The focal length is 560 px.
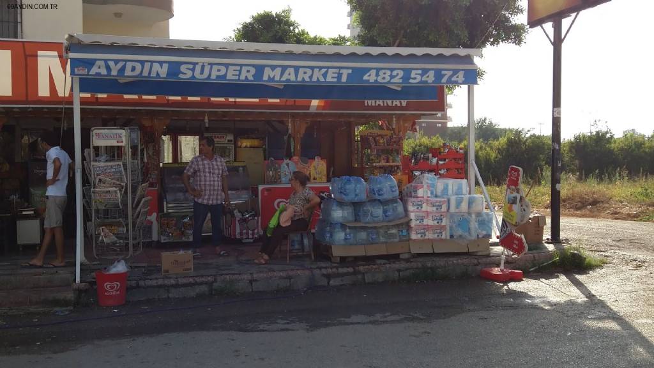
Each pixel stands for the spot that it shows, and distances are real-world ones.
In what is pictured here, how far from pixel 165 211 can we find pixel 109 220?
83.2 inches

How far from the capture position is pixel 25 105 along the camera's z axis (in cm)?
938

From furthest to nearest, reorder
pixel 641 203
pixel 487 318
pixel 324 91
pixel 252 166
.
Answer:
pixel 641 203 → pixel 252 166 → pixel 324 91 → pixel 487 318

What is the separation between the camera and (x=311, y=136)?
529 inches

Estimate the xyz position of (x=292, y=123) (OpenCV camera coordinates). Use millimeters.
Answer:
(-696, -1229, 11398)

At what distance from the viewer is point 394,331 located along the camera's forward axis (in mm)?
5762

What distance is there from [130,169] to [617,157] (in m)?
26.1

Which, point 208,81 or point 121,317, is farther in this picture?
point 208,81

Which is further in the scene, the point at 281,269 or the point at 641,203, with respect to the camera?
the point at 641,203

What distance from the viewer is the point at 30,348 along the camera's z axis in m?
5.29

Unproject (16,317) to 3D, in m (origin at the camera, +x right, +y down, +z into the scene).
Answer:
(-3.54, 1.53, 6.39)

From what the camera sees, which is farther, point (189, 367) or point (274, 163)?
point (274, 163)

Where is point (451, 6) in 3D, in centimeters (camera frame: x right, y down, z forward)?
(335, -480, 1510)

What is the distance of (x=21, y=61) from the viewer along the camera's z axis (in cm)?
930

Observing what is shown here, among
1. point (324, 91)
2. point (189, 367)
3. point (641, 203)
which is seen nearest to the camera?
point (189, 367)

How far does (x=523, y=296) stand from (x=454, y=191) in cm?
198

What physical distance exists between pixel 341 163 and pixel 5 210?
23.5 ft

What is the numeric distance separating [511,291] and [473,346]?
2.56m

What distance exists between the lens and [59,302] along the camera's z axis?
680 centimetres

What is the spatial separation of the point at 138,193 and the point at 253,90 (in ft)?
9.26

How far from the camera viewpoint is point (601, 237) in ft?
39.5

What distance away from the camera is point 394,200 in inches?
332

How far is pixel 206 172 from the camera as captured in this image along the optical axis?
8703 mm
